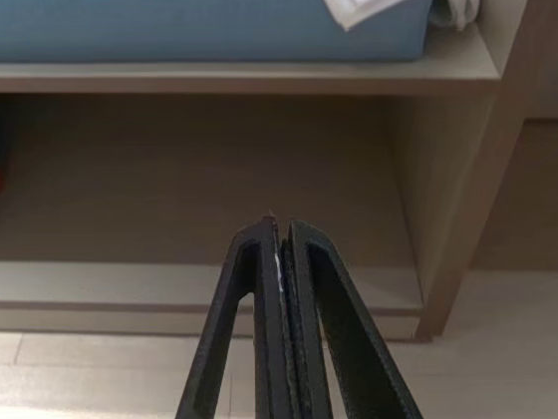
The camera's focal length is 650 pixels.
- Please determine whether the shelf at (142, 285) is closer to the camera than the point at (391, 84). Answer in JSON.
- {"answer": false}
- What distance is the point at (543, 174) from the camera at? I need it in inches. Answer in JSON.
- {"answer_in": 47}
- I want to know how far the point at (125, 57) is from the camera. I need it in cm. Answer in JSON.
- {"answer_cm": 64}
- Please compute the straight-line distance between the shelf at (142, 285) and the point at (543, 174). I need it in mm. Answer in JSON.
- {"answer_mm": 736}
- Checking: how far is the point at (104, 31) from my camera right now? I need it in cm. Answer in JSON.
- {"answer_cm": 63}
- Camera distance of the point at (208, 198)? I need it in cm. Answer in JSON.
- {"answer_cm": 101}
